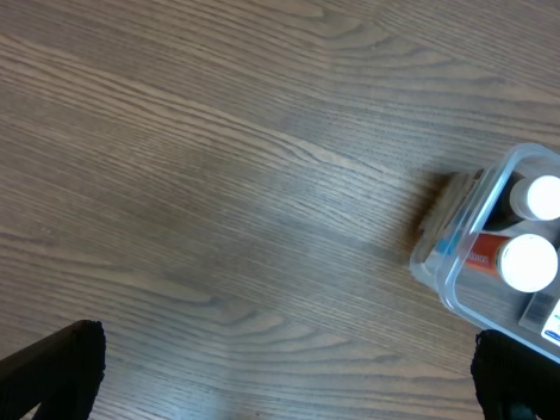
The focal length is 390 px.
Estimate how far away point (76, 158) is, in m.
0.343
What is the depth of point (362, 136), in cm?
36.0
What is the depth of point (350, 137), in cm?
35.9
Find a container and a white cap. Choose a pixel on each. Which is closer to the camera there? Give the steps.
Container: pixel (478, 296), depth ≈ 36.8 cm
White cap: pixel (528, 258), depth ≈ 22.4 cm
Compare the depths: 22.4 < 36.8
Closer: white cap
